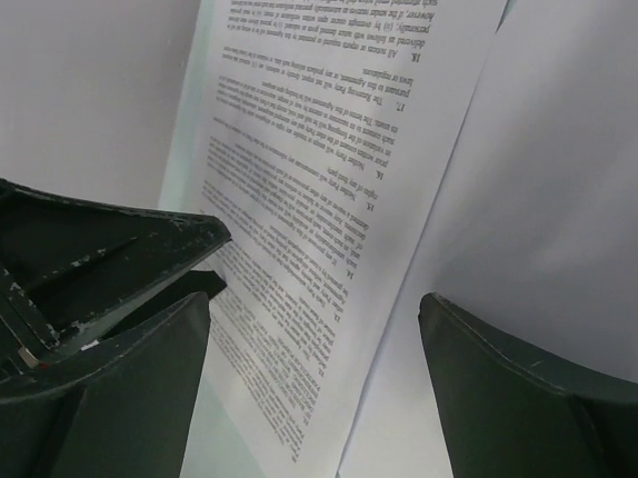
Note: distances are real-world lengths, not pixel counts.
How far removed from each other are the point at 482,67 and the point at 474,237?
0.172ft

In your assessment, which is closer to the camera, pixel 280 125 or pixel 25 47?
pixel 280 125

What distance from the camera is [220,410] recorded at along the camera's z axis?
29.3cm

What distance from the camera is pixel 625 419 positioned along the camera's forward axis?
50 mm

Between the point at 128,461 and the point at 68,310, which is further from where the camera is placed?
the point at 68,310

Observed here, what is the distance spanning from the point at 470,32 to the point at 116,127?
32.4 cm

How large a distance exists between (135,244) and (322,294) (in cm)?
8.4

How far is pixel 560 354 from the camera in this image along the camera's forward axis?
0.118 meters

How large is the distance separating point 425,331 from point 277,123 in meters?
0.133

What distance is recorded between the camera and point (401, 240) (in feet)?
0.534

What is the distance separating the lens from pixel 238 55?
0.257 m

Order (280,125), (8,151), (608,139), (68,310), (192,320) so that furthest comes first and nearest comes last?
(8,151)
(280,125)
(68,310)
(192,320)
(608,139)

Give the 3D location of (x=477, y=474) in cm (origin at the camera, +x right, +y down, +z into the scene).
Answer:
(3.6, 5.4, 9.7)

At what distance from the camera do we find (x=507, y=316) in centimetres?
13.0

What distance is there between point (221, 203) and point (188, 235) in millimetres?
101

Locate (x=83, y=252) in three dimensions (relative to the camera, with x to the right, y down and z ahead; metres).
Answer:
(-0.089, 0.005, 0.164)

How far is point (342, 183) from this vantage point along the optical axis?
18.8 cm

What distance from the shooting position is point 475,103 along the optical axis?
137 mm

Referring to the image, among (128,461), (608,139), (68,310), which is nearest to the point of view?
(128,461)

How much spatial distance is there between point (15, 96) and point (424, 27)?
31.5 cm

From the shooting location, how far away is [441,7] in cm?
14.6

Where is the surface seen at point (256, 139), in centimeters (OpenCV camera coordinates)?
(-3.5, -5.5, 24.3)
